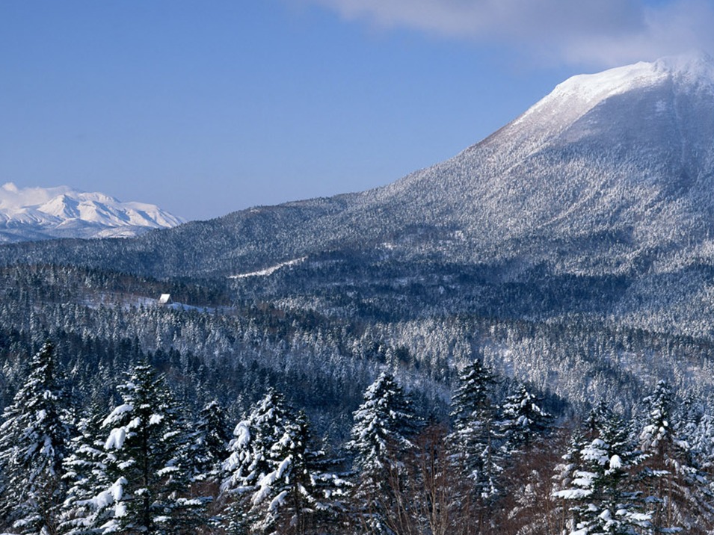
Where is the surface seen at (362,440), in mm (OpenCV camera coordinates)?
(284, 7482, 29717)

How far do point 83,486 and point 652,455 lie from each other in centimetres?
1788

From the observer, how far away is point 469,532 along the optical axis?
21.5m

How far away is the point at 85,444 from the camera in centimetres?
1806

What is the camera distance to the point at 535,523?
2418 centimetres

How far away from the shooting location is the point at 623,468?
1492cm

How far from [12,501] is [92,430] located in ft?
55.4

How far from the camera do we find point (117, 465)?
15245 millimetres

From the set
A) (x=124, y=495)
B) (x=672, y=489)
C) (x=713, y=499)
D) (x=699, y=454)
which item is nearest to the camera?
(x=124, y=495)

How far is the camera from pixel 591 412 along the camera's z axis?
105 feet

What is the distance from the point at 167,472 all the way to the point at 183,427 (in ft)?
3.37

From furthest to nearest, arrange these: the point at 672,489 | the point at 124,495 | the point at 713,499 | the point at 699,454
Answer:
the point at 699,454, the point at 713,499, the point at 672,489, the point at 124,495

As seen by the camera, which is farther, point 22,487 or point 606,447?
point 22,487

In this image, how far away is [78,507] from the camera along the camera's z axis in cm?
1535

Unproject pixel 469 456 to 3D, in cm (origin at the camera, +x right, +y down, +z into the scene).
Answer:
(589, 997, 3586)

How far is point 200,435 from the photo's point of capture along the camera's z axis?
34706 millimetres

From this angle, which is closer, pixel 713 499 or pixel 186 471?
pixel 186 471

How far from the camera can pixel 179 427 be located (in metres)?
16.0

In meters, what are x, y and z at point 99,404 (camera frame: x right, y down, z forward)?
(-8.87, 4.79, 24.45)

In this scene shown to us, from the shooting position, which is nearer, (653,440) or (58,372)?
(653,440)

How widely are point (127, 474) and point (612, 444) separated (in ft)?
35.4

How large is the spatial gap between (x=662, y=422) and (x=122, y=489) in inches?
804

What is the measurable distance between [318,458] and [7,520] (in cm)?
2217
